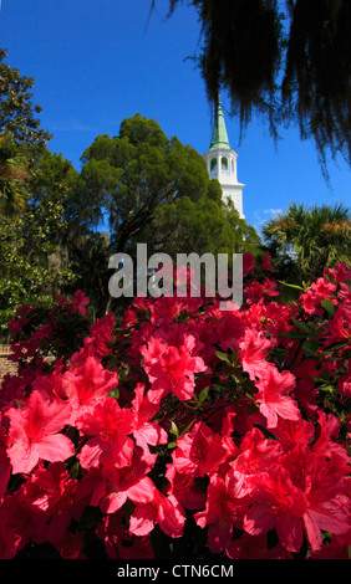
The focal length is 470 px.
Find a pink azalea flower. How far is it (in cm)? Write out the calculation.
Location: (37, 433)
Endpoints: (23, 471), (50, 401)
Span in the image = √((50 - 23)² + (471 - 401)²) = 75 px
True span ≈ 8.5 cm
Depth = focal length · true span / span in the image = 470 · 8.5 / 75 = 53.3 cm
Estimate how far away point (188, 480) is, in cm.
53.9
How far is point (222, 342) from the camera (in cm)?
57.4
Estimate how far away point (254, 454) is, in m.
0.537
